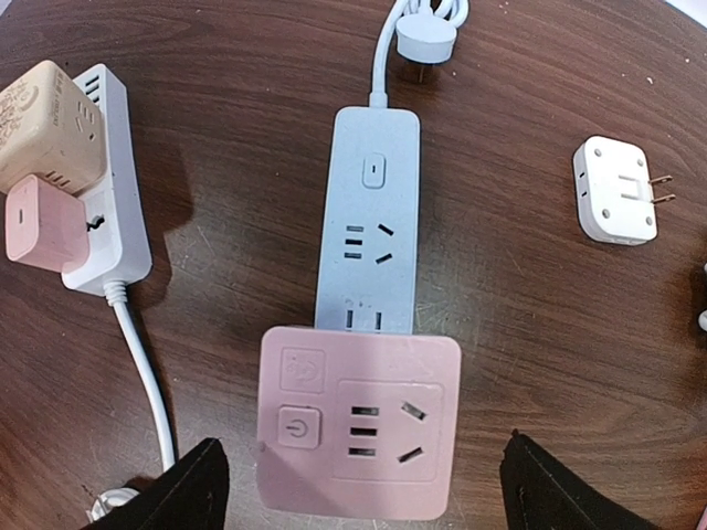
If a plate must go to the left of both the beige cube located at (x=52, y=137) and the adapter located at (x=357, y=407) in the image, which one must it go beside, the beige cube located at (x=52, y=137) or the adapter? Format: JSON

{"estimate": "the beige cube"}

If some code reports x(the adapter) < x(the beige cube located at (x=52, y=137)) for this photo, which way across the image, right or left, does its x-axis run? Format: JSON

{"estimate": "left"}

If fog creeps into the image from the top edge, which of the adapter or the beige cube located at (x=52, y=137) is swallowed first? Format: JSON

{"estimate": "the beige cube"}

